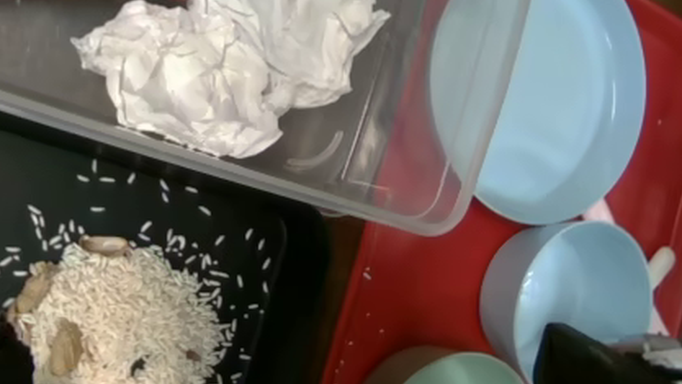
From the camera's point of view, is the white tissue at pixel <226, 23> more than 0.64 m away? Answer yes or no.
no
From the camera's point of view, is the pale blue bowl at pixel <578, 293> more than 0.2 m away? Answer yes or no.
yes
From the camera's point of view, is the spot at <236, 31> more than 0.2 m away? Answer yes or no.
yes
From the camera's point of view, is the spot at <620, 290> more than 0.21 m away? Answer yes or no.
yes
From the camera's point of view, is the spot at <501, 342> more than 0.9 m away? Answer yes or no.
no
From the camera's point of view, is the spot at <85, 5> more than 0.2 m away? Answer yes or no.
yes
